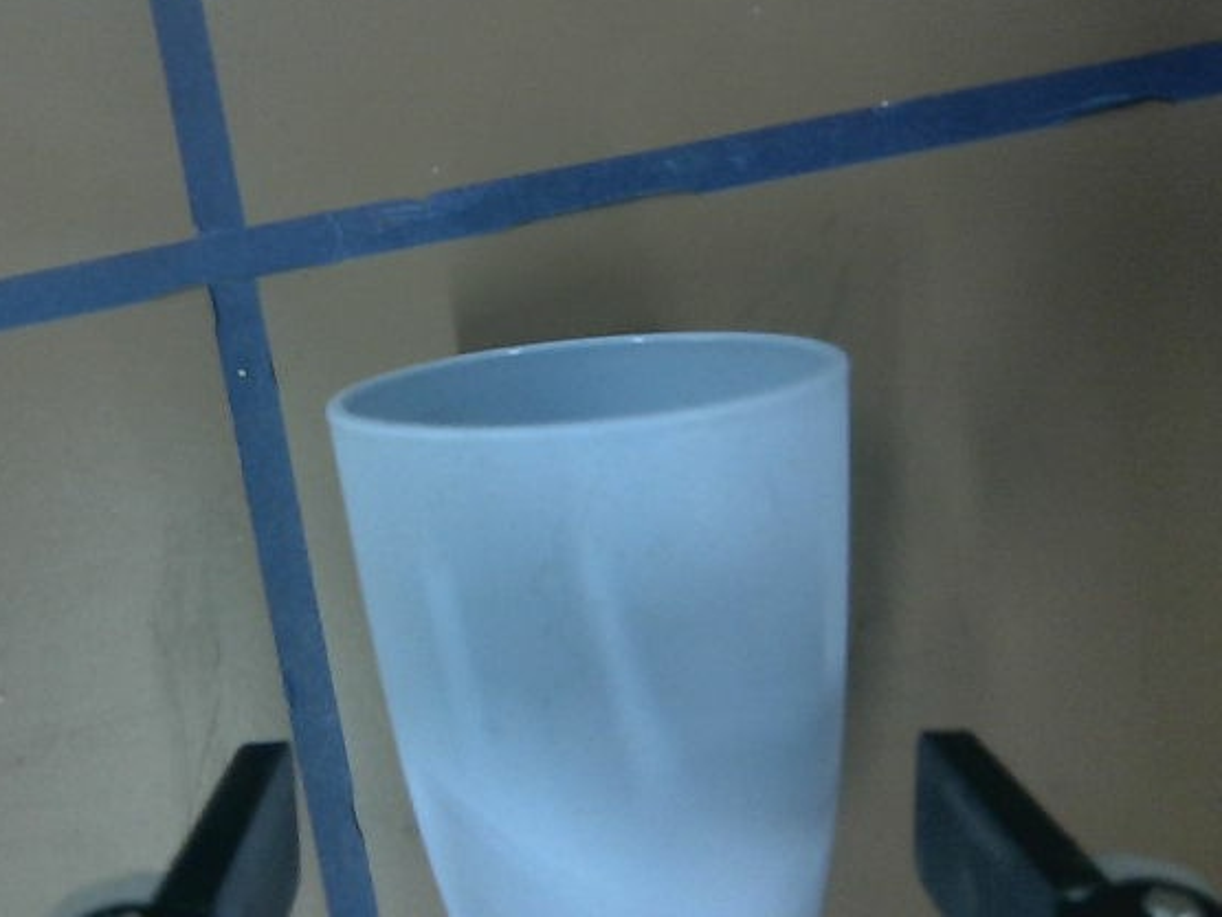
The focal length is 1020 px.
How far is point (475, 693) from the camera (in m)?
0.149
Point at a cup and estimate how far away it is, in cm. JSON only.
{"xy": [598, 522], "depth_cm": 14.0}
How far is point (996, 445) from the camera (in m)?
0.198
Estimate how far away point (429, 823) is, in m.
0.163
